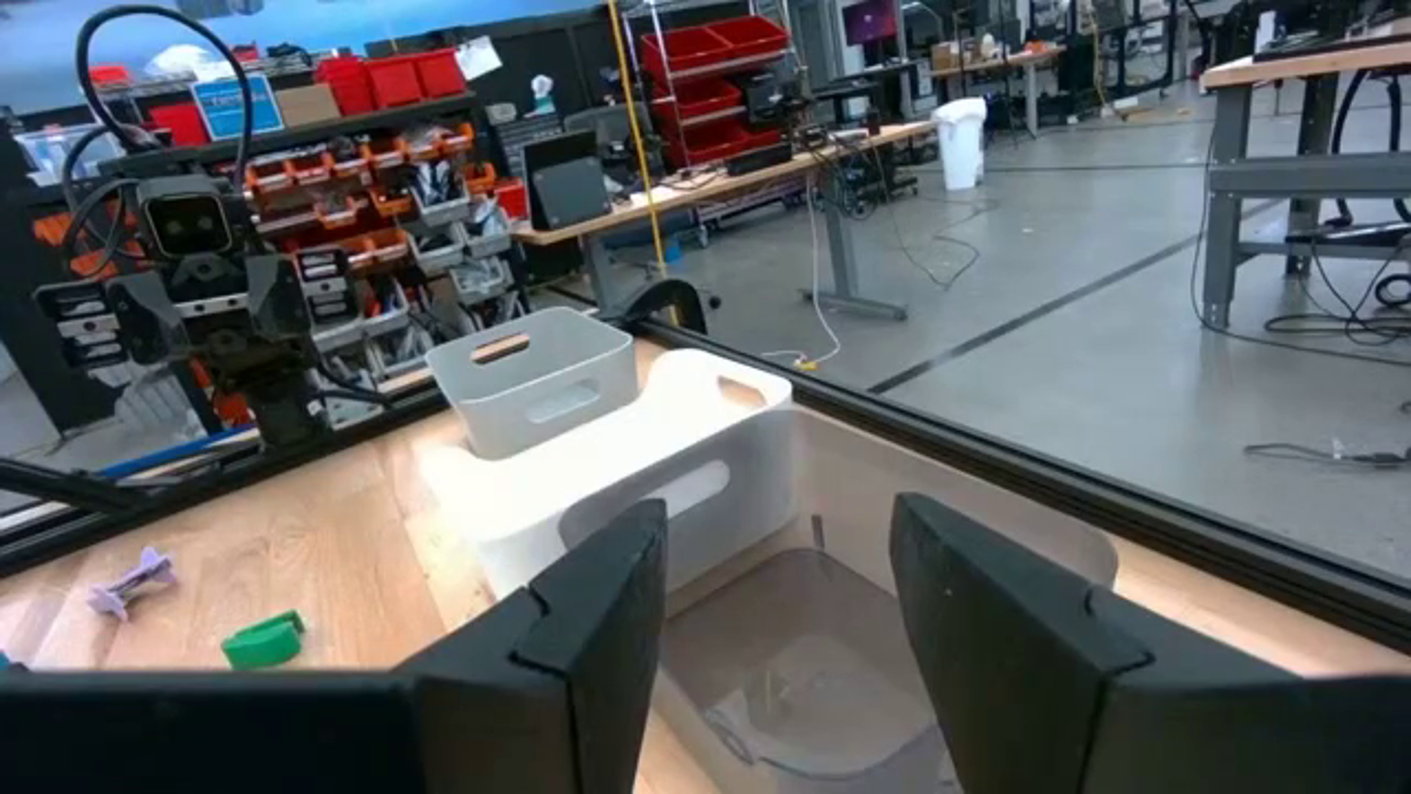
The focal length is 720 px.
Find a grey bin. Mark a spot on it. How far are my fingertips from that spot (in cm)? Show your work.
Where the fingertips would meet: pixel (777, 522), depth ≈ 10.9 cm
Grey bin: pixel (512, 367), depth ≈ 68.2 cm
Forward = object depth − fingertip depth = 68.2 − 10.9 = 57.3 cm
Right of the fingertips ≈ -19.8 cm
Down from the fingertips ≈ -5.1 cm
Straight-line distance = √(forward² + right² + down²) = √(57.3² + (-19.8)² + (-5.1)²) = 60.8 cm
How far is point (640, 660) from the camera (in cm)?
8.5
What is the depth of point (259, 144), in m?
1.980
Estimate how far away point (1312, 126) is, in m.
2.242
